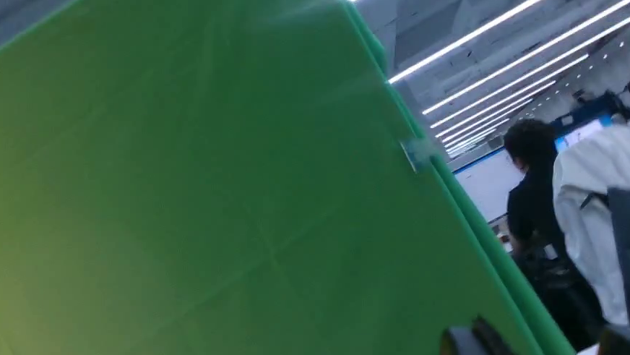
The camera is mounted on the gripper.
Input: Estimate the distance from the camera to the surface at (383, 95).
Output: Approx. 79.1 centimeters.
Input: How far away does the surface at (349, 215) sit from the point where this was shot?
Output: Approx. 78.9 centimeters.
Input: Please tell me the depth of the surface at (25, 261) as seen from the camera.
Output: Approx. 83.4 centimeters.
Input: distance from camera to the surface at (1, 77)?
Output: Approx. 84.7 centimeters.
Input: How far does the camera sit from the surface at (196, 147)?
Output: Approx. 81.5 centimeters.
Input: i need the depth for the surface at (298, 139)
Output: Approx. 80.1 centimeters.
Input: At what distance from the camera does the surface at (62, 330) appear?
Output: Approx. 82.4 centimeters.
